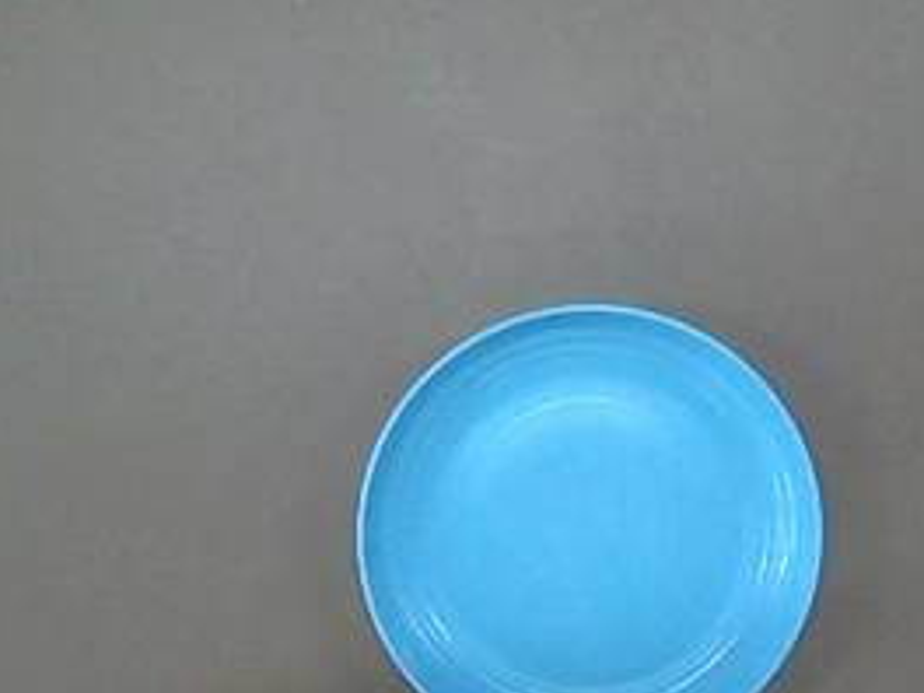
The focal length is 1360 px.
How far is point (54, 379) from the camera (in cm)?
58.8
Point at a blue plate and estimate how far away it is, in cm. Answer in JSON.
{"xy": [593, 498], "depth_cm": 59.2}
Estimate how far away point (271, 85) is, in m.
0.58
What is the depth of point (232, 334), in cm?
58.9
